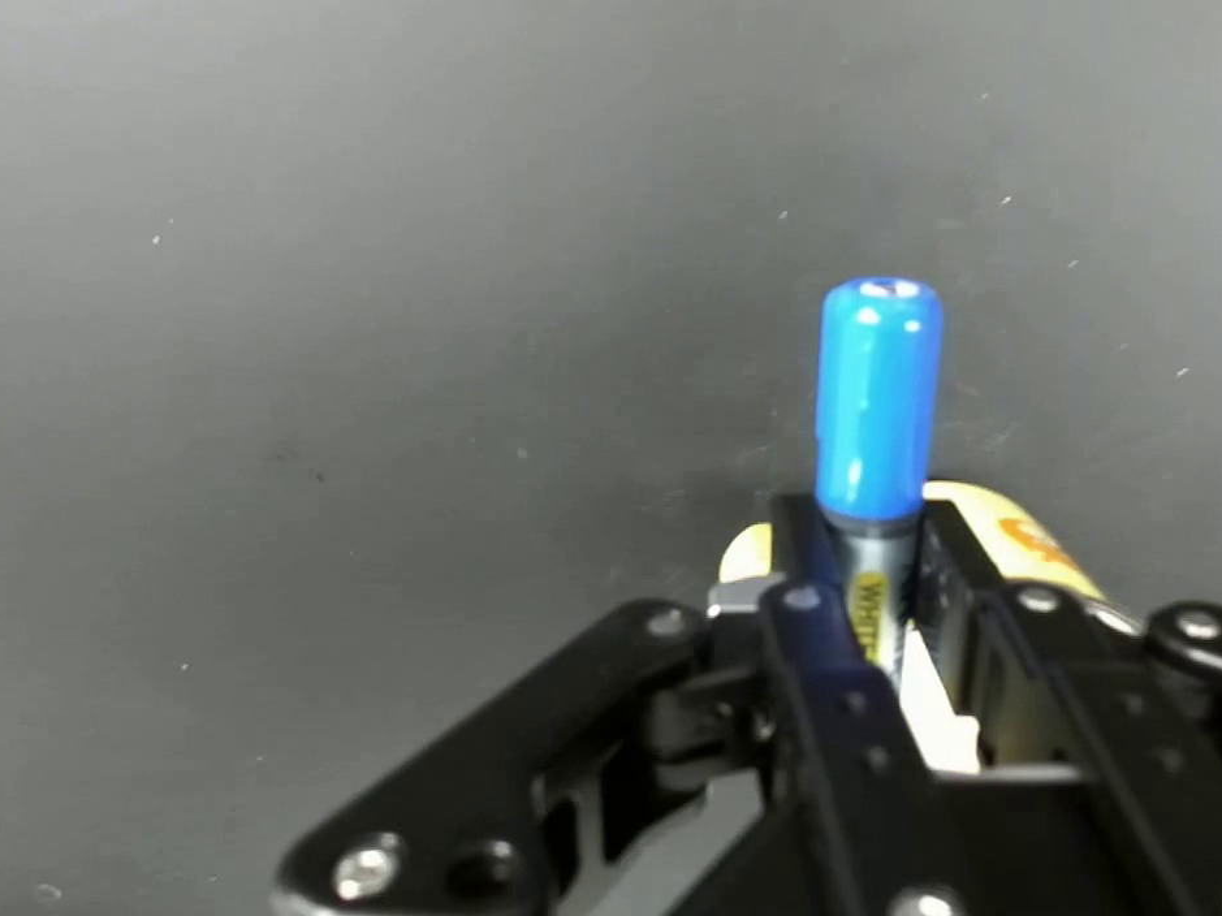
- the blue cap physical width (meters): 0.019
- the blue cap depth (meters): 0.148
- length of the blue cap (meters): 0.040
